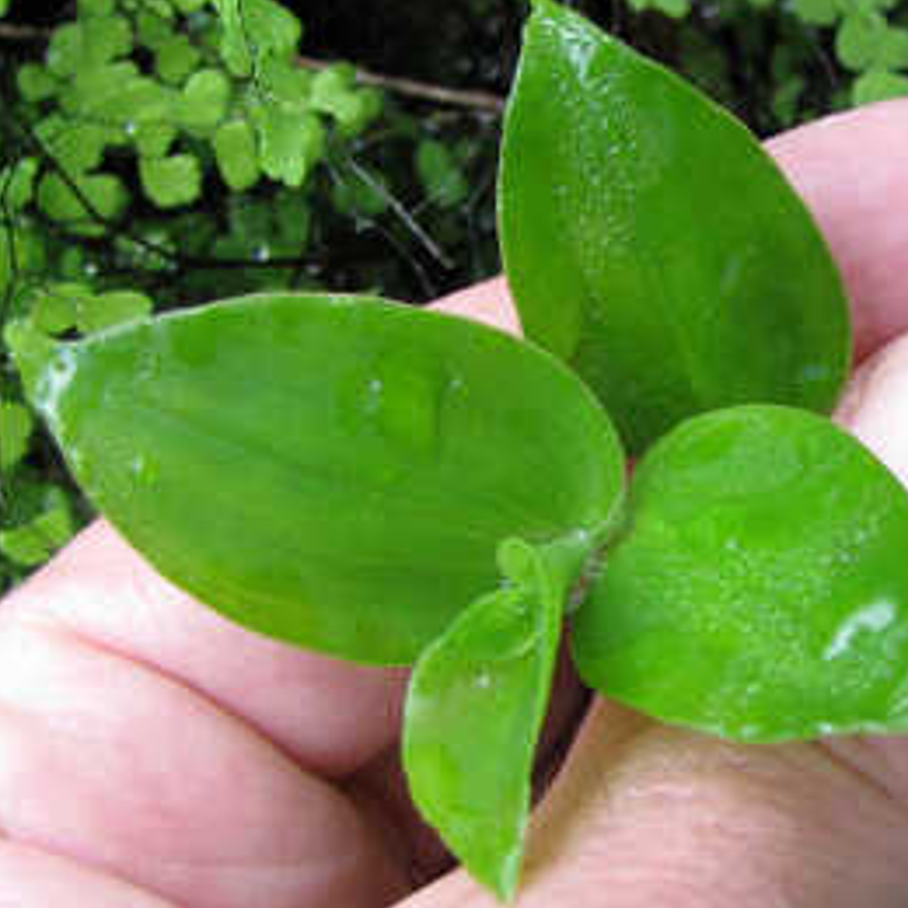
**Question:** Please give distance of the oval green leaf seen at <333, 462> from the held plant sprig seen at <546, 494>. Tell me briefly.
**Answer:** ~17mm

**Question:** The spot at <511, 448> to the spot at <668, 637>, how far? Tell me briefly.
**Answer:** ~21mm

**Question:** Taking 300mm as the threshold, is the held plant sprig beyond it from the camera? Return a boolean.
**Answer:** false

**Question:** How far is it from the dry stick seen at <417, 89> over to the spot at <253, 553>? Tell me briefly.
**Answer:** Just about 88mm.

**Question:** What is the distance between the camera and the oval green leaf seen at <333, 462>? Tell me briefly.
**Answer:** It's 191mm away.

